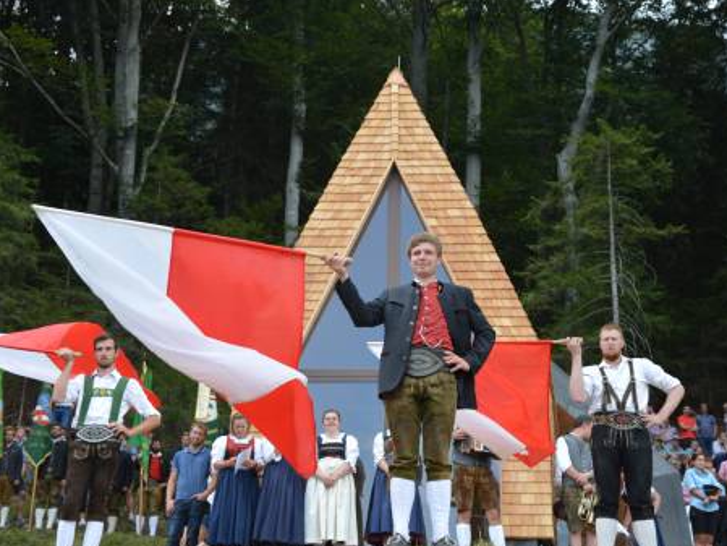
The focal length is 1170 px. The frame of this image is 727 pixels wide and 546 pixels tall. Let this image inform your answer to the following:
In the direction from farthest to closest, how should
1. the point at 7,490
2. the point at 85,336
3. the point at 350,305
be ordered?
1. the point at 7,490
2. the point at 85,336
3. the point at 350,305

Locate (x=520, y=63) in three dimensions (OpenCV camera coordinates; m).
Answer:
(5.03, -6.69, 37.35)

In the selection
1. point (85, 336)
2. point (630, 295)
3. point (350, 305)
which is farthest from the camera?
point (630, 295)

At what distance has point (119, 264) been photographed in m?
8.74

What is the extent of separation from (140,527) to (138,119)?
13.5 meters

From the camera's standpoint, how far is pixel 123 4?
97.1 ft

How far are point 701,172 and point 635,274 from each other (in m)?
12.7

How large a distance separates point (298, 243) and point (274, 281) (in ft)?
21.8

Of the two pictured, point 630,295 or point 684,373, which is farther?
point 684,373

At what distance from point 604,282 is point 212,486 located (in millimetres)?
14795

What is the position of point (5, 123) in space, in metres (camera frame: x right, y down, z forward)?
(-9.98, -4.16, 32.85)

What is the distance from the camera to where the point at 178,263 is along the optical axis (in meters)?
8.98

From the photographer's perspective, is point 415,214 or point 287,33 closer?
point 415,214

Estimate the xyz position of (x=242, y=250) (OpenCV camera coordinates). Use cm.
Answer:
(-95, -18, 922)

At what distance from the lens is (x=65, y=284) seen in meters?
28.0

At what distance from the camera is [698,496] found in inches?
581

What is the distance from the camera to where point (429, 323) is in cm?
739

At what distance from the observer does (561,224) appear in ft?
88.3

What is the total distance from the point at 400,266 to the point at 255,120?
22.4 meters

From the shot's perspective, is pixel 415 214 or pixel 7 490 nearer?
pixel 415 214

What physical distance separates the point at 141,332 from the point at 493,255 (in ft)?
25.8

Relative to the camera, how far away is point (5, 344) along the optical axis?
36.4 ft

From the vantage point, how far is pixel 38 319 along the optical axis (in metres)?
25.4
